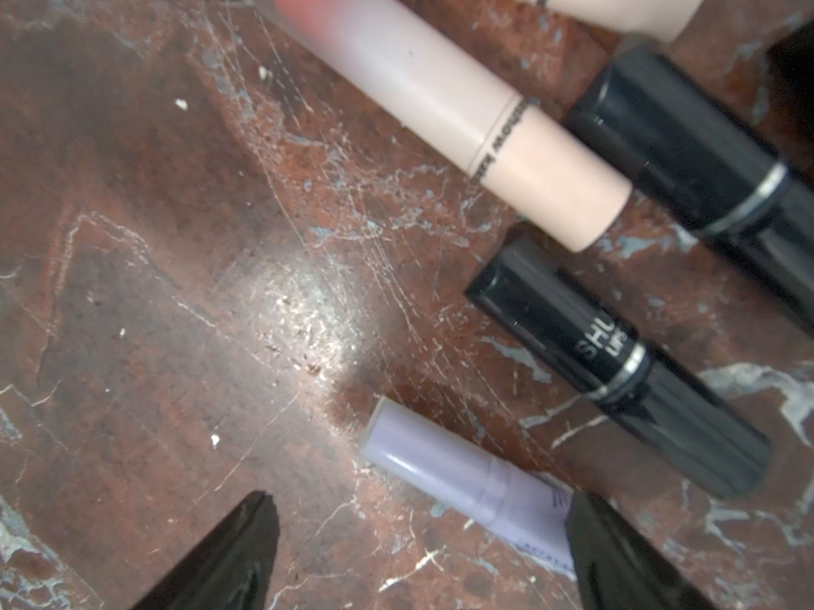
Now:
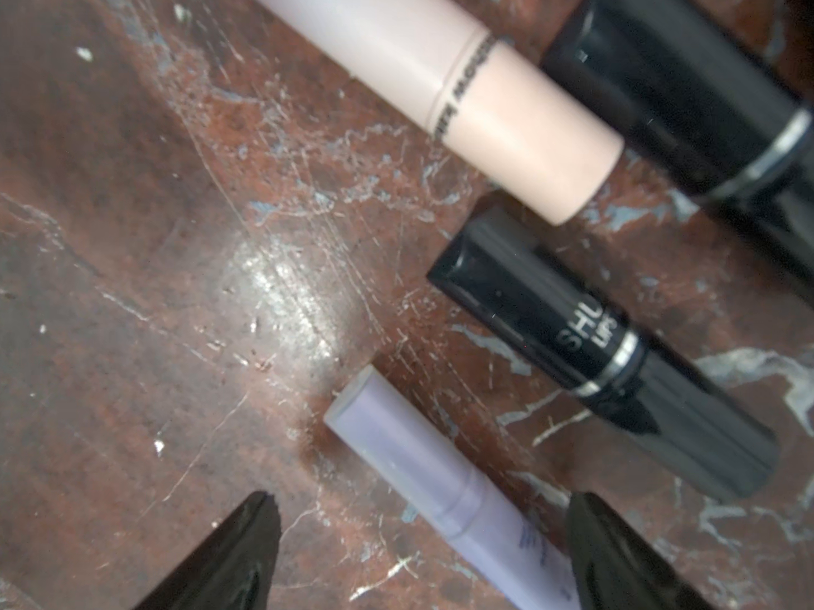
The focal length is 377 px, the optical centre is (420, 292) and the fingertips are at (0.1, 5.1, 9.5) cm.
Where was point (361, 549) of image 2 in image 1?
[392, 541]
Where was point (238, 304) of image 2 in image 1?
[295, 314]
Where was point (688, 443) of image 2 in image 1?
[691, 446]
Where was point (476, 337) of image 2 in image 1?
[502, 347]
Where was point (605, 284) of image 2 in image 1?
[617, 304]
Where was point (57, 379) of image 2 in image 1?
[130, 376]
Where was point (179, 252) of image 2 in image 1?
[247, 268]
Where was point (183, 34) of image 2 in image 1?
[264, 90]
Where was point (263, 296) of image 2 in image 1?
[318, 307]
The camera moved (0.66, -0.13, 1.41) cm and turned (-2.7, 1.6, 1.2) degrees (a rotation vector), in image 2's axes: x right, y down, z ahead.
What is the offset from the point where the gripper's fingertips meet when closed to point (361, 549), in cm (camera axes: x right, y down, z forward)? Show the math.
In image 1: (392, 541)
Lens distortion: small
With the camera's turn undone = (392, 541) rotated by (2.7, -1.6, -1.2) degrees = (387, 517)
Shift in y = 517 - 549 = -32 px
Pixels from centre = 517 - 292 = 225 px
Depth = (focal length * move down - pixels from centre * move ahead) / shift = (377 * (-0.13) - 225 * 1.41) / (-32) = (-49.01 - 317.25) / (-32) = -366.26 / (-32) = 11.4 cm
Right of the camera: about -1.8 cm
Down from the camera: about 7.2 cm
From the fingertips = (right, down, depth) - fingertips = (-1.8, 7.2, 11.4) - (0.1, 5.1, 9.5) = (-1.9, 2.1, 1.9) cm
Between the fingers? no
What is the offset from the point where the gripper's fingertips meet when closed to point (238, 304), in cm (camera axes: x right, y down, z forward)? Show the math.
In image 1: (295, 314)
Lens distortion: small
With the camera's turn undone = (295, 314) rotated by (2.7, -1.6, -1.2) degrees = (284, 299)
Shift in x = 284 - 238 = 46 px
Pixels from centre = 284 - 420 = -136 px
Depth = (focal length * move right - pixels from centre * move ahead) / shift = (377 * 0.66 - (-136) * 1.41) / 46 = (248.82 - (-191.76)) / 46 = 440.58 / 46 = 9.6 cm
Right of the camera = (x - centre x) * depth / focal length = (238 - 420) * 9.6 / 377 = -4.6 cm
Down from the camera = (y - centre y) * depth / focal length = (304 - 292) * 9.6 / 377 = 0.3 cm
From the fingertips = (right, down, depth) - fingertips = (-4.6, 0.3, 9.6) - (0.1, 5.1, 9.5) = (-4.7, -4.8, 0.1) cm
Between the fingers? no
